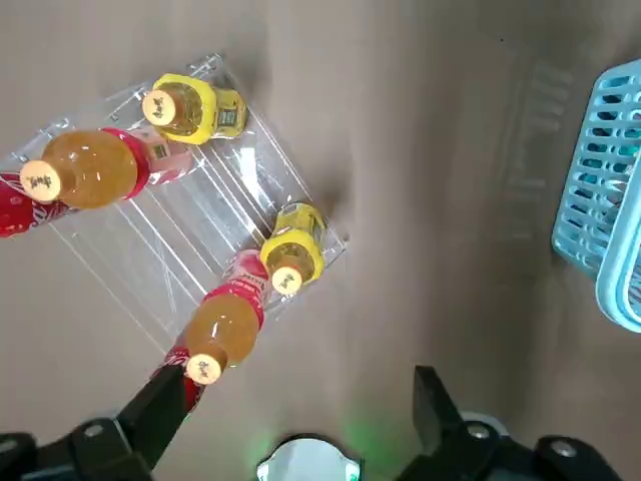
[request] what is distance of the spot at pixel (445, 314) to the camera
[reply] 62 cm.
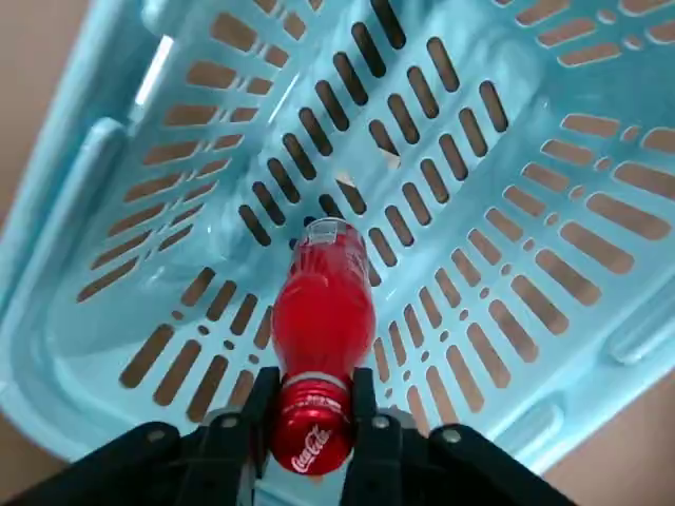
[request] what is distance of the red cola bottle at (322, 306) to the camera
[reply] 16 cm.
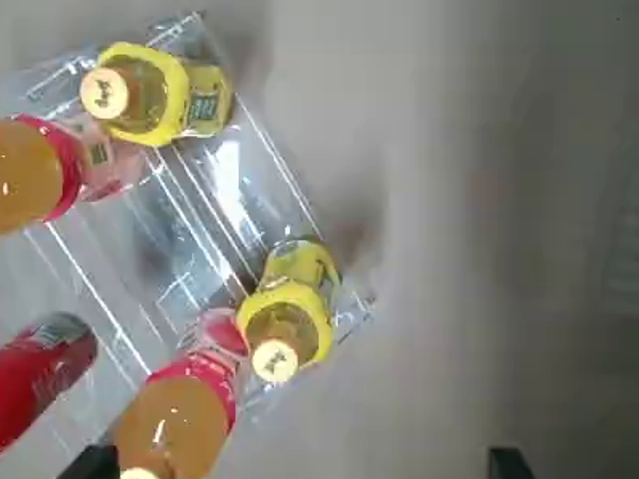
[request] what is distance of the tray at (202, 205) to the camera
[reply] 59 cm.
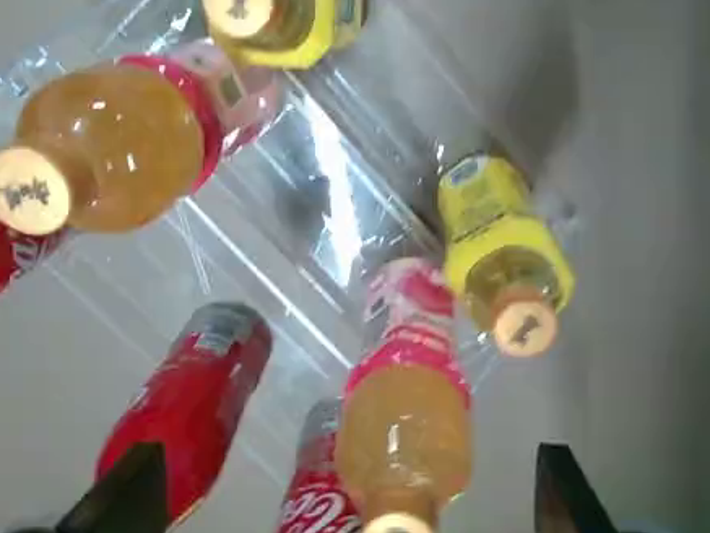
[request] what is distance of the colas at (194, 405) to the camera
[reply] 30 cm.
